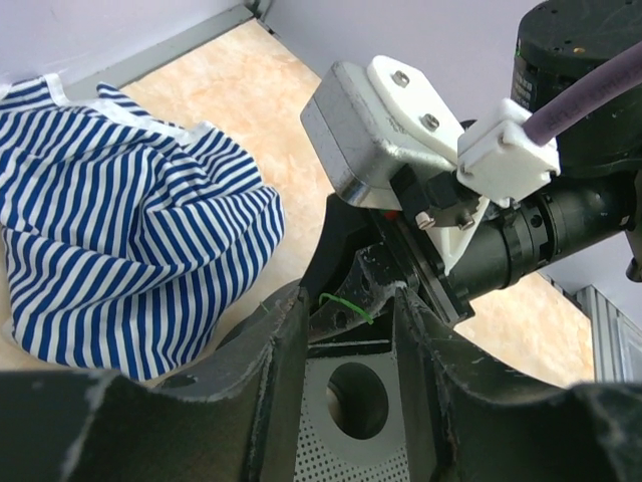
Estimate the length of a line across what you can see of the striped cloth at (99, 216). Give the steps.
True size ≈ 20.4 cm
Opposite edges: (7, 272), (229, 139)
Size in pixels = √((229 - 7)² + (272 - 139)²) = 259 px
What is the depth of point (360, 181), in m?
0.13
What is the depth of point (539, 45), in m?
0.15
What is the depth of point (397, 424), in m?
0.32
